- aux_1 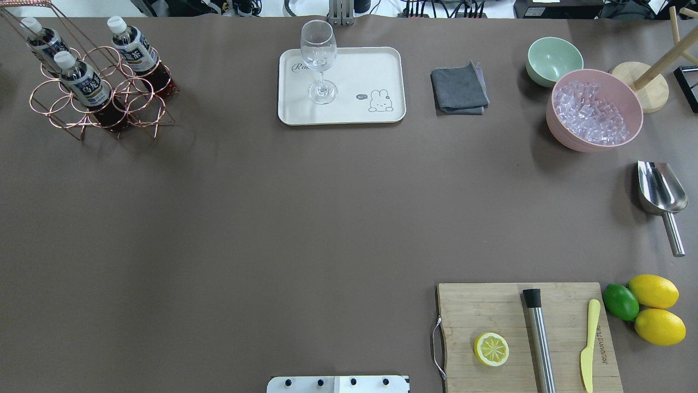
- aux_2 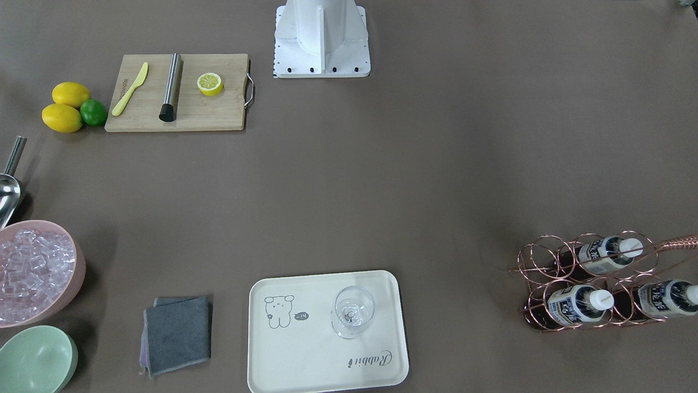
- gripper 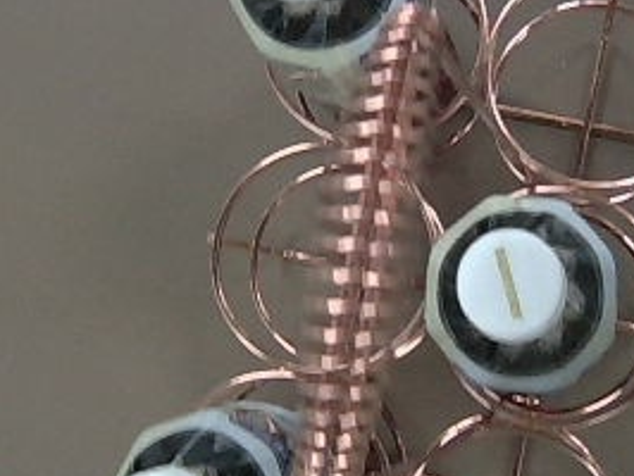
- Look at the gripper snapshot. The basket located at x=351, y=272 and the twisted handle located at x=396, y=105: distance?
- 2.3 inches
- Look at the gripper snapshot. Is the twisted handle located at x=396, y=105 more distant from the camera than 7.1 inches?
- Yes
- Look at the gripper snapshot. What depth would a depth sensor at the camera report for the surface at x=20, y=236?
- 22.0 inches
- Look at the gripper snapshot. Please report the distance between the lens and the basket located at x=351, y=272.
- 15.1 inches
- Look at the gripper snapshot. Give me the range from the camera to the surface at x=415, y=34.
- 14.4 inches
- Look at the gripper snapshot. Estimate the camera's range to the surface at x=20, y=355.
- 21.8 inches
